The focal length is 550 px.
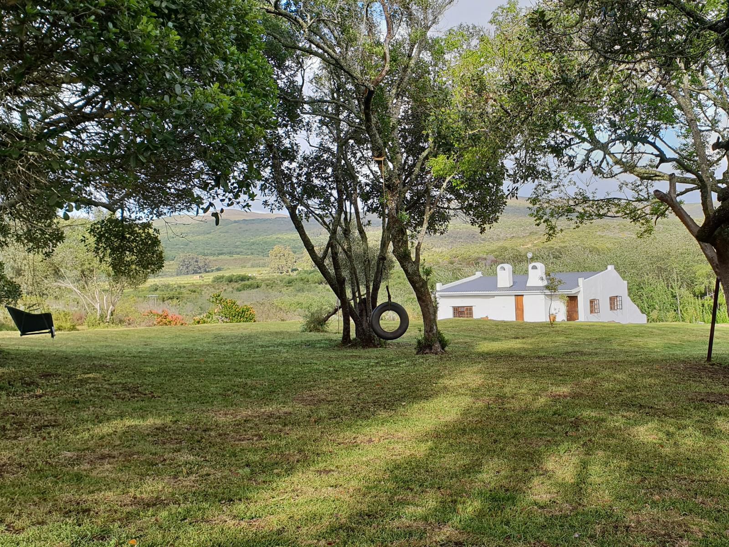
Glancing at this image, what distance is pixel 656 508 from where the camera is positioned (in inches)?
126

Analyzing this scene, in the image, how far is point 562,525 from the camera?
301cm

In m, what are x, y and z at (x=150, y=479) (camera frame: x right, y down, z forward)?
(-1.49, 1.43, 3.80)

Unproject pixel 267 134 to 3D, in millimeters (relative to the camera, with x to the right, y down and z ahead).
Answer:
(-1787, -2560, 10125)

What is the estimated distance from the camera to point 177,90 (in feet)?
17.0

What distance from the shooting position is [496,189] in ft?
45.5

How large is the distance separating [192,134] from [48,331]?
27.2ft

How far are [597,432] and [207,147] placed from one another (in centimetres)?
501

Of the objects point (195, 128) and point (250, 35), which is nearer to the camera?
point (195, 128)

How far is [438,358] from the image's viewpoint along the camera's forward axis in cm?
1161

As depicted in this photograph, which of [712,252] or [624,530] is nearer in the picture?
[624,530]

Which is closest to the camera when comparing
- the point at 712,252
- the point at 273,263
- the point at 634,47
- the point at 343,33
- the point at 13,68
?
the point at 13,68

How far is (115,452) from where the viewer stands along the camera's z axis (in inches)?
178

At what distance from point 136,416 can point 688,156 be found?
1181cm

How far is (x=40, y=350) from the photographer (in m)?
13.1

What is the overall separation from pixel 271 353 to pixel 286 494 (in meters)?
9.64

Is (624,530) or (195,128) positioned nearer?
(624,530)

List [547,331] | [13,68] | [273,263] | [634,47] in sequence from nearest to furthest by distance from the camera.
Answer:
[13,68], [634,47], [547,331], [273,263]

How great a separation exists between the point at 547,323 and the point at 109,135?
21.7 metres

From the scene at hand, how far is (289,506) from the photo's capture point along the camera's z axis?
330 cm

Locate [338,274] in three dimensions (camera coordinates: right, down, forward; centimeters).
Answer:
(-68, 3, 1447)

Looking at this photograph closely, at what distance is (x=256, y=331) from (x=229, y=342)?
13.2 ft

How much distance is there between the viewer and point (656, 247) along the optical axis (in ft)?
148
